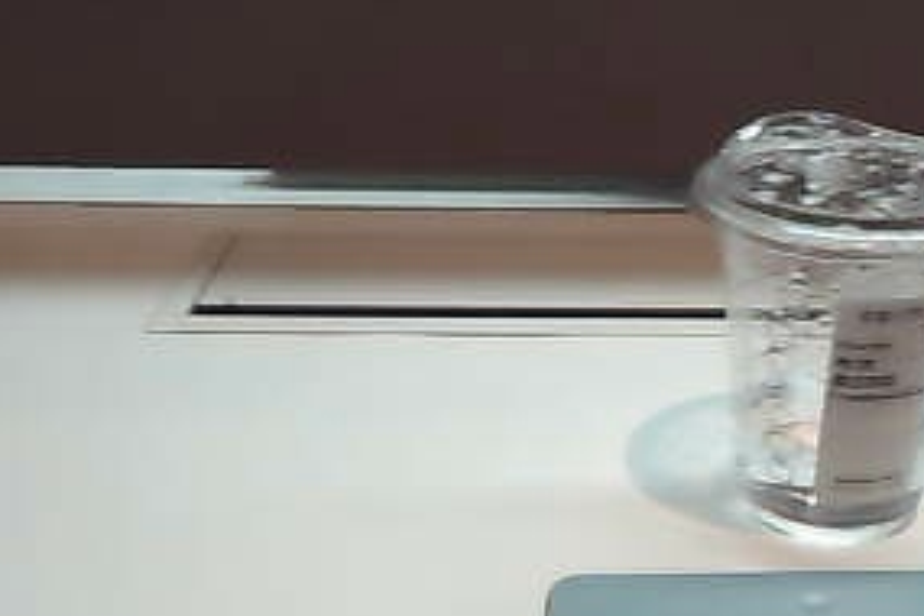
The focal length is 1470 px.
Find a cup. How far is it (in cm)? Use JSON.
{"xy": [854, 225], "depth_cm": 40.2}
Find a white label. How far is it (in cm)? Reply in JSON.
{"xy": [876, 403], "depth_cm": 42.3}
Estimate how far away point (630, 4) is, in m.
0.679
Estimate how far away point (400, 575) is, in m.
0.437
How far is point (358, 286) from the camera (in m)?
0.637
